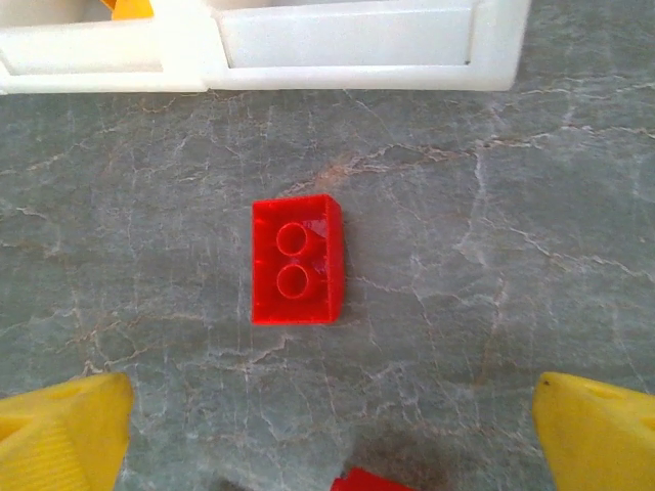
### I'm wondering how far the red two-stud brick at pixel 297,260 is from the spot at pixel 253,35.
About 0.086 meters

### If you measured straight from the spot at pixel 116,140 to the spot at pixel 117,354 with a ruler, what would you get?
About 0.112 meters

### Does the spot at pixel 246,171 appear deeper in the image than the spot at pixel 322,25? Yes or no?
Yes

